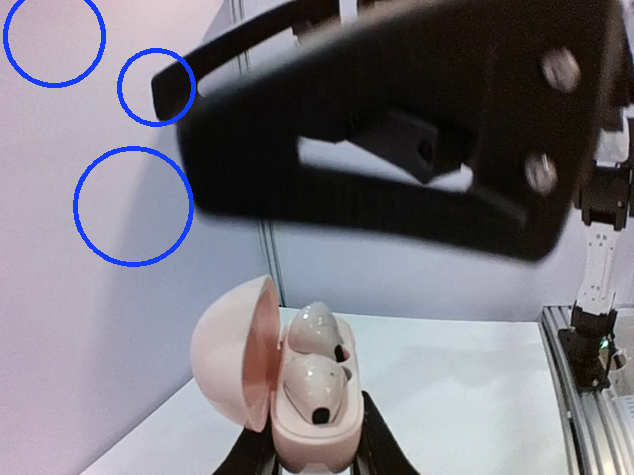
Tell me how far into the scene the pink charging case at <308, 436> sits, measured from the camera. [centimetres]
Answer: 6 cm from the camera.
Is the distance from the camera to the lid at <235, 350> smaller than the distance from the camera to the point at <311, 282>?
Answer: yes
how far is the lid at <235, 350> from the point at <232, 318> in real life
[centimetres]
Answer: I get 1 cm.
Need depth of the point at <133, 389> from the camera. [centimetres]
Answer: I'd estimate 51 cm.
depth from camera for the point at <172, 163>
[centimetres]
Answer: 63 cm or so.
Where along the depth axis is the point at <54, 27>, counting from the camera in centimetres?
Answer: Around 34 cm.
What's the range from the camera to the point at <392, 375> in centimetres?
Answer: It's about 59 cm away.
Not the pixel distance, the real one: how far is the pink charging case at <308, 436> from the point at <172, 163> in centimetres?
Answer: I'd say 66 cm.
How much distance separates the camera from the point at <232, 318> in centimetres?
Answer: The camera is 7 cm from the point at <232, 318>.
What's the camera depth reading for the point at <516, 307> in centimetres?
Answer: 72 cm from the camera.
